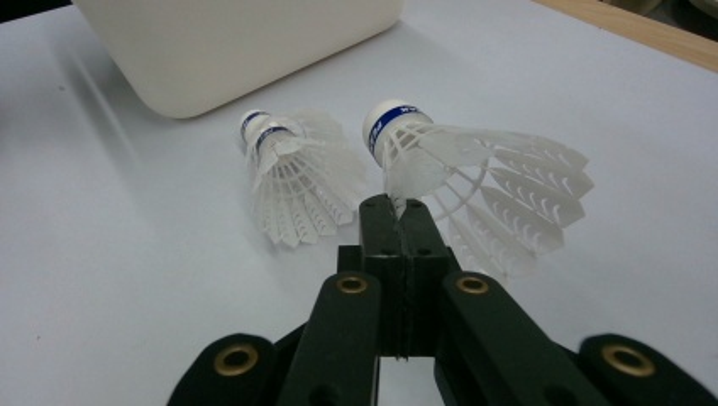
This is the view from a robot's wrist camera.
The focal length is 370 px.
1. Quick one: the point at (x=39, y=190) or the point at (x=424, y=188), which is farther out from the camera?
the point at (x=39, y=190)
2. How much is the distance from the point at (x=202, y=198) to the point at (x=70, y=107)?
approx. 16.6cm
3. i need the depth for the point at (x=651, y=339)
approx. 16.9cm
